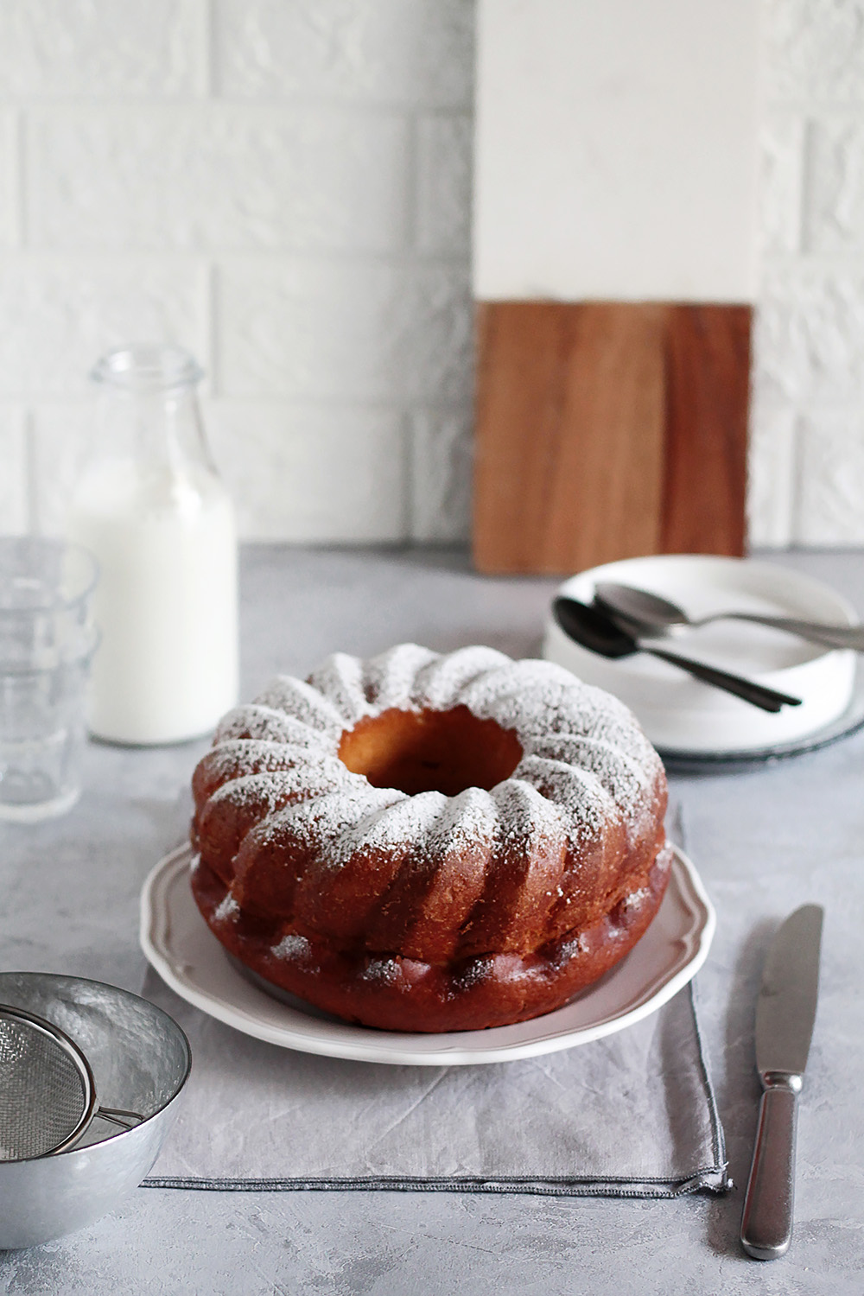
<question>need distance the gray linen napkin at x=448, y=1119 to the glass milk bottle at x=158, y=552
Reply in plain English.</question>
<answer>The gray linen napkin at x=448, y=1119 and the glass milk bottle at x=158, y=552 are 17.8 inches apart.</answer>
<question>Looking at this photo, is the bundt cake at x=429, y=839 farther from the camera than the glass milk bottle at x=158, y=552?</question>
<answer>Nope</answer>
<question>how far the metal spoon at x=625, y=645 from the white scalloped plate at x=334, y=1037
Reply in plain English.</question>
<answer>Taking depth into account, the metal spoon at x=625, y=645 and the white scalloped plate at x=334, y=1037 are 17.5 inches apart.</answer>
<question>For the log: distance between the silver knife at x=780, y=1078 and the bundt cake at x=429, y=839? Reply in plain English.</question>
<answer>Measured in 3D, the distance from the silver knife at x=780, y=1078 to the bundt cake at x=429, y=839 is 7.4 inches.</answer>
<question>i need the depth for the white scalloped plate at x=334, y=1037
Reply in plain English.</question>
<answer>The white scalloped plate at x=334, y=1037 sits 35.8 inches from the camera.</answer>
